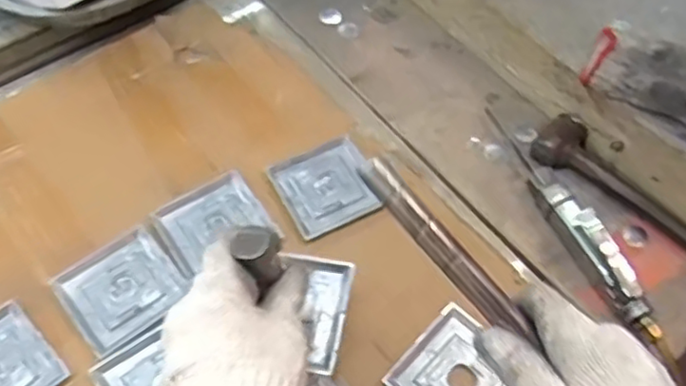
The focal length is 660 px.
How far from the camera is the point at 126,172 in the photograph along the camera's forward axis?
0.620m

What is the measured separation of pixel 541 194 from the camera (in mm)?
595

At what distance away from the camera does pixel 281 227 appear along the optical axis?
59.0 centimetres

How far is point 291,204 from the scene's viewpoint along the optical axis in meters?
0.603

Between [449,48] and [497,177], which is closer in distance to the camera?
[497,177]

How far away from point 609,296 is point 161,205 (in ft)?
1.289

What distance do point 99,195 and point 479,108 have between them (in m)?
0.381

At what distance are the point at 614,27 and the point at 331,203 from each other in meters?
0.320

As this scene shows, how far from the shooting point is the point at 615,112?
593mm

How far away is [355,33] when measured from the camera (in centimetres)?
74.6

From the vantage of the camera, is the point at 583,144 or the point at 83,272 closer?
the point at 83,272

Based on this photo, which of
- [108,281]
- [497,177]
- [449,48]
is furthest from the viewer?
[449,48]

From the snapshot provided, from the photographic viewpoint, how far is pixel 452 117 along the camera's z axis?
671 mm

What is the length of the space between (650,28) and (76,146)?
563 mm

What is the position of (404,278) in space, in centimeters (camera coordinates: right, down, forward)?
(5.2, 7.3, 56.4)

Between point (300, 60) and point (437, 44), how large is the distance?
0.511 feet

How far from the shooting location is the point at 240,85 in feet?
2.242

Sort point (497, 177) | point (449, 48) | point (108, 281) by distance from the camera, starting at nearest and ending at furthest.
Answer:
1. point (108, 281)
2. point (497, 177)
3. point (449, 48)

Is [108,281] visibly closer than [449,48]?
Yes

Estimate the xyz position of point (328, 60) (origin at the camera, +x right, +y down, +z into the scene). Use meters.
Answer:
(-0.016, -0.144, 0.717)

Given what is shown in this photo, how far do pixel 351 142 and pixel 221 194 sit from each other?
0.135 m

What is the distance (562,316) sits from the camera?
382 mm

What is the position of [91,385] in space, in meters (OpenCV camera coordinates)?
(-0.194, 0.149, 0.510)
